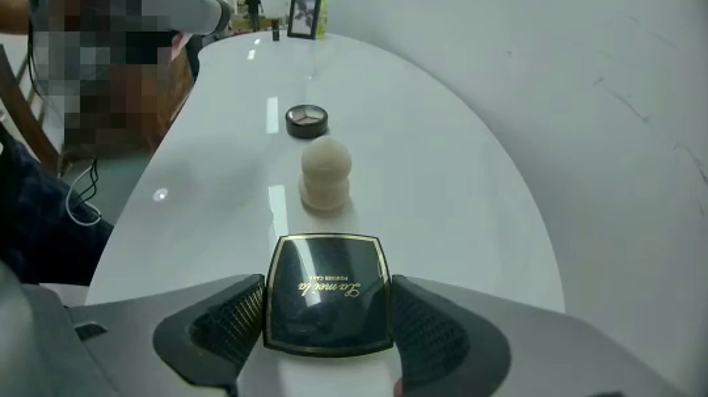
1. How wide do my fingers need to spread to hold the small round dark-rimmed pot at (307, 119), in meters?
roughly 0.045 meters
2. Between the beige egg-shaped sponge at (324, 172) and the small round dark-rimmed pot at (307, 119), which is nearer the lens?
the beige egg-shaped sponge
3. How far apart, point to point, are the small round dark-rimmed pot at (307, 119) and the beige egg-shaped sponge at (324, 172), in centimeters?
I'd say 11.1 centimeters.
